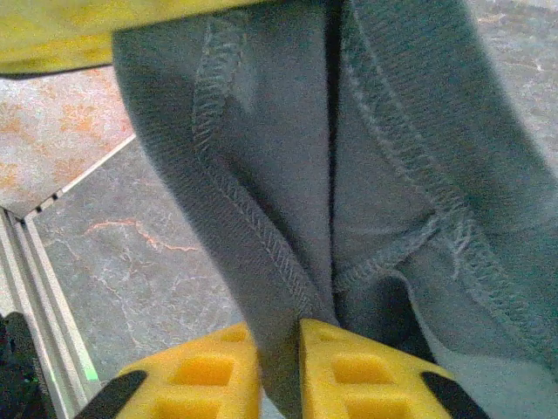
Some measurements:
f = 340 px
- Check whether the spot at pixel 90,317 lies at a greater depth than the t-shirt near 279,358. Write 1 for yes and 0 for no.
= 1
